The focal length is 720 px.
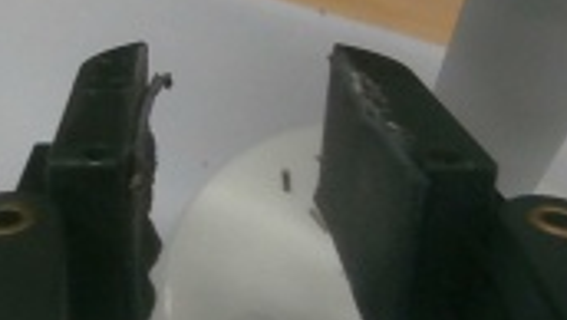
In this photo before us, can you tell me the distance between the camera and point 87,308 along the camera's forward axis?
0.080 meters

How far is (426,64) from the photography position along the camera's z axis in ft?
0.931

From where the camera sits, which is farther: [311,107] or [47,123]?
[311,107]

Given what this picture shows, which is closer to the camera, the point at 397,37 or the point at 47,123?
the point at 47,123

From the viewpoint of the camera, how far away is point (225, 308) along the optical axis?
0.168 m

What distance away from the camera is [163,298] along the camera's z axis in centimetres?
16.9

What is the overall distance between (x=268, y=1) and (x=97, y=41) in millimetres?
75

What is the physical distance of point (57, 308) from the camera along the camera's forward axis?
2.37 inches

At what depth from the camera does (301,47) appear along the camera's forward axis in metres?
0.280

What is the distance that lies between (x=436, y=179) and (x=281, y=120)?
0.176 meters

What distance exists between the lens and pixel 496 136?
12.4 centimetres

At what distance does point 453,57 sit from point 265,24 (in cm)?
17.7

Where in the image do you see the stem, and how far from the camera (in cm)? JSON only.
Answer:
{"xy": [532, 70], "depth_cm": 11.3}

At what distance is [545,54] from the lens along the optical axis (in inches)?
4.34

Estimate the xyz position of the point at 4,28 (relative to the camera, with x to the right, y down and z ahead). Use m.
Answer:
(-0.109, -0.051, 0.265)

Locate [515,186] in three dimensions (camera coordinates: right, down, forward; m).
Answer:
(0.035, 0.003, 0.117)

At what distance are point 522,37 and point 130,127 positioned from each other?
0.198 ft
